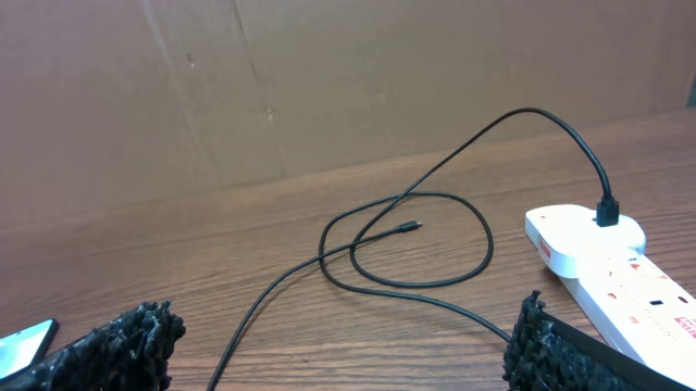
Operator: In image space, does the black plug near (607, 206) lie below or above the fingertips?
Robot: above
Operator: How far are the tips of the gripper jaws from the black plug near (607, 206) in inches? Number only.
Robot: 10
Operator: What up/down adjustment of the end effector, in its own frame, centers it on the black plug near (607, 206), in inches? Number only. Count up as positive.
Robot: -2
